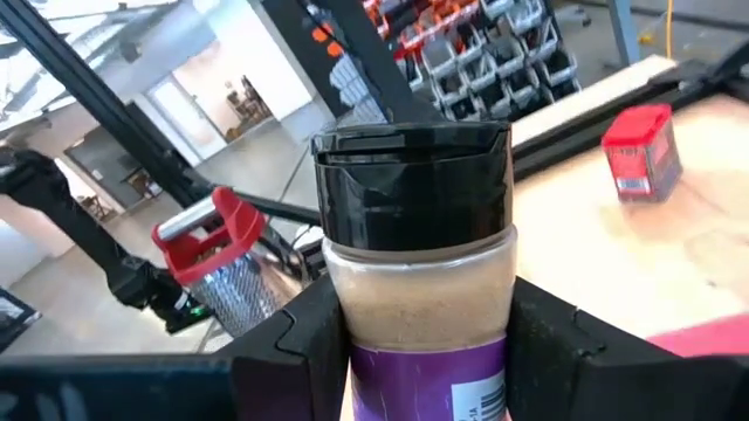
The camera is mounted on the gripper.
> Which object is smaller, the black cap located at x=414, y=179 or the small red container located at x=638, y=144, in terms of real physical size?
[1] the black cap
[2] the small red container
[1] the black cap
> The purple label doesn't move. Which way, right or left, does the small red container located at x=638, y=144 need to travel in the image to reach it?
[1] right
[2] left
[2] left
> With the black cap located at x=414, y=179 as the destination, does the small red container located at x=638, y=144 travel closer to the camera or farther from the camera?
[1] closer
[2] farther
[1] closer
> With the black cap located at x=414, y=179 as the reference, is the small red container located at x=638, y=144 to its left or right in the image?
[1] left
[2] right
[2] right
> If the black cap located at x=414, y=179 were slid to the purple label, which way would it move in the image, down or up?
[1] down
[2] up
[1] down
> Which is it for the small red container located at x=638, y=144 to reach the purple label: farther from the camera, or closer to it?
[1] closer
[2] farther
[1] closer
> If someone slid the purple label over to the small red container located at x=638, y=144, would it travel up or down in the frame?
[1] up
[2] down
[1] up
